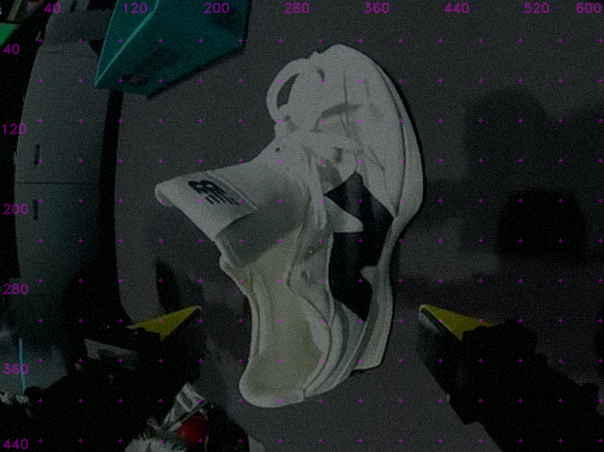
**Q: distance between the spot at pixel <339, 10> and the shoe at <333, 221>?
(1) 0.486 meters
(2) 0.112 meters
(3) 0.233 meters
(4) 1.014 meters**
3

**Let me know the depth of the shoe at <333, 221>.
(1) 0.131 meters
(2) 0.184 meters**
2

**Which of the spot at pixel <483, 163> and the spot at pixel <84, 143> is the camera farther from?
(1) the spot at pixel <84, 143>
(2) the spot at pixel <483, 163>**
1

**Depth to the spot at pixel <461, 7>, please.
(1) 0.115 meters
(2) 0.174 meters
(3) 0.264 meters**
2

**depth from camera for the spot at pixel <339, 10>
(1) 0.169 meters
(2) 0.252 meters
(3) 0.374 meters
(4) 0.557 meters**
2

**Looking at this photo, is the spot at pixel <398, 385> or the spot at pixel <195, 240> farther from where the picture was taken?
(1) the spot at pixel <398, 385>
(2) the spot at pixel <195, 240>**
2

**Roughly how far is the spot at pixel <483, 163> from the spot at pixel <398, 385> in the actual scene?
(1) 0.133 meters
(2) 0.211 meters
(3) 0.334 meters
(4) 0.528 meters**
2

